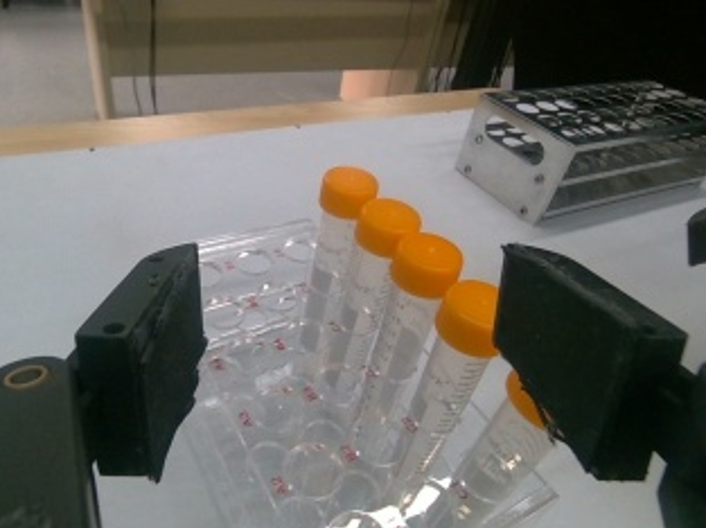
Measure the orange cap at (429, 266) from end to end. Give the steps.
Physical size ~ 1.9 cm
Opposite edges: (396, 250), (454, 279)
Apparent size = sqrt((454 - 396)**2 + (279 - 250)**2) = 65 px
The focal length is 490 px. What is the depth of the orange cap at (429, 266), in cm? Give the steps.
Depth = focal length * physical size / apparent size = 490 * 1.9 / 65 = 14.3 cm
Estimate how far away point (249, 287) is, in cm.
20.6
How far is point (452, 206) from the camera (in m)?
0.413
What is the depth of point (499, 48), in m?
1.499
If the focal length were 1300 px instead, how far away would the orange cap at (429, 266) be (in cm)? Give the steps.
Depth = focal length * physical size / apparent size = 1300 * 1.9 / 65 = 38.0 cm
